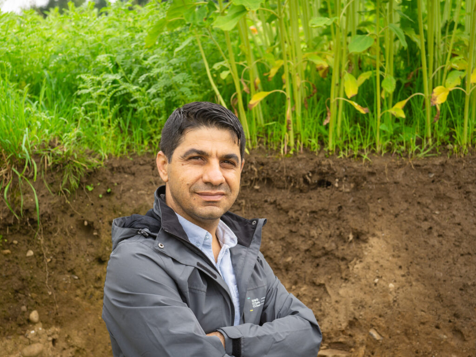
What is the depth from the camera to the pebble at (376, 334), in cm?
300.2
